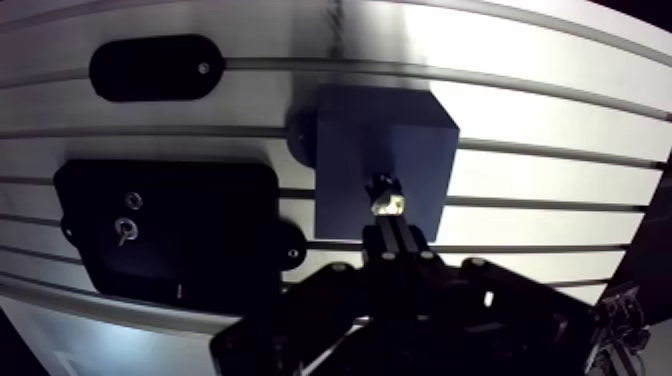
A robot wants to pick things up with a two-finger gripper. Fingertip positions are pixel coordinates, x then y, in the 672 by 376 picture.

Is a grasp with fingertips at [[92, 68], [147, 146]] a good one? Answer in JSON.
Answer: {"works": false, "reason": "finger_hits_object"}

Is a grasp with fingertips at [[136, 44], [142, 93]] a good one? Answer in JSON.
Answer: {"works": false, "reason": "too_narrow"}

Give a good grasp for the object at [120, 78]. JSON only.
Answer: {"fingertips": [[135, 9], [153, 125]]}

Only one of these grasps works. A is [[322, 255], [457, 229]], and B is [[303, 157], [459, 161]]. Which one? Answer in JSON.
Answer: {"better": "B", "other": "misses"}

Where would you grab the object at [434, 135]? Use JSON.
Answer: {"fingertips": [[302, 171], [456, 176]]}

